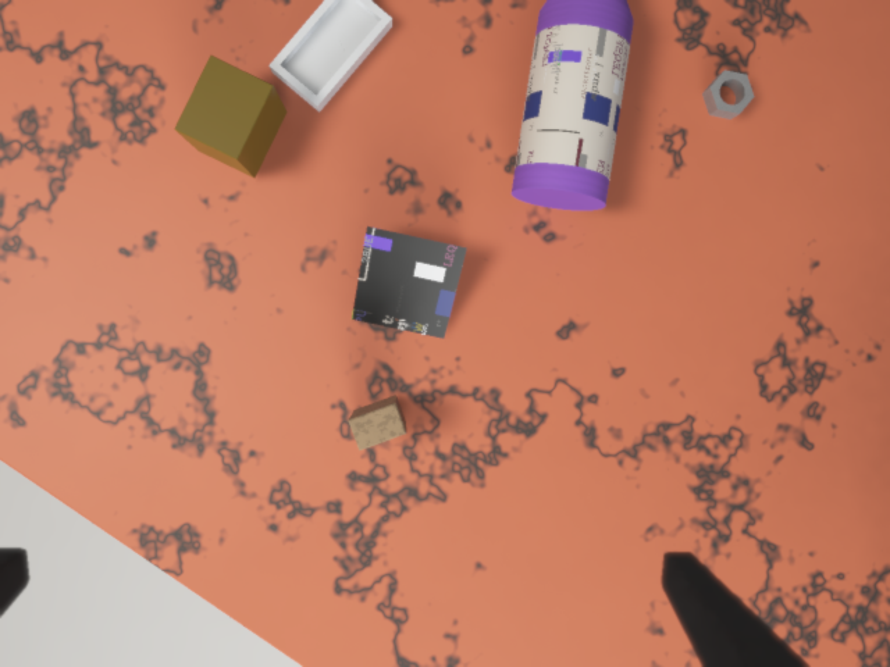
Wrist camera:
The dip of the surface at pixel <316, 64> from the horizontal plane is 0 degrees.
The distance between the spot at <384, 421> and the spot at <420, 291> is 8.9 centimetres.
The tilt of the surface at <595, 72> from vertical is 79 degrees.
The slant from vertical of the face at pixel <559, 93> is 63 degrees.
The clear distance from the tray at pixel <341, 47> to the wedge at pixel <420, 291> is 8.4 centimetres.
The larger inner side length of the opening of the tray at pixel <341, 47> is 6.3 centimetres.
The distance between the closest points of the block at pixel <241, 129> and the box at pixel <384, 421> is 16.0 centimetres.
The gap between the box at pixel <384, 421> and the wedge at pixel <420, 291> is 4.1 centimetres.
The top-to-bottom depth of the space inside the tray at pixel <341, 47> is 0.8 centimetres.
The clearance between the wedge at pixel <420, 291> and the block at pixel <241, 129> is 8.0 centimetres.
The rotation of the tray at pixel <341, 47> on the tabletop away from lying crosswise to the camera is 50 degrees.
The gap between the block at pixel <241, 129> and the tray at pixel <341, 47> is 1.3 centimetres.
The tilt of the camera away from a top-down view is 3 degrees.
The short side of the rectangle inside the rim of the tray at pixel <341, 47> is 2.9 centimetres.
